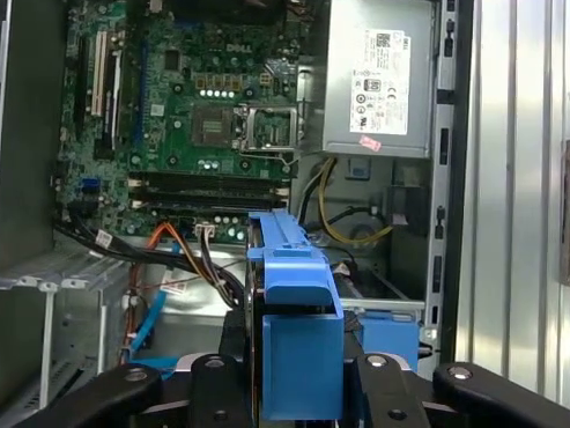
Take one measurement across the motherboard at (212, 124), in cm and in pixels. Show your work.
True size ≈ 24.2 cm
Opposite edges: (63, 113), (297, 131)
Size in the image = √((297 - 63)² + (131 - 113)²) = 235 px
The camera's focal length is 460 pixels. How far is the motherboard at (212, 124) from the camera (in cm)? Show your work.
Distance from the camera = focal length × true size / size in the image = 460 × 24.2 / 235 = 47.4 cm
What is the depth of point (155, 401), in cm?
10.4
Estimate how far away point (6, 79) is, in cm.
32.9
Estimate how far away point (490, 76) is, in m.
0.505
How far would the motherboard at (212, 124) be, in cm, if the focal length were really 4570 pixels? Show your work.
Distance from the camera = focal length × true size / size in the image = 4570 × 24.2 / 235 = 470.6 cm
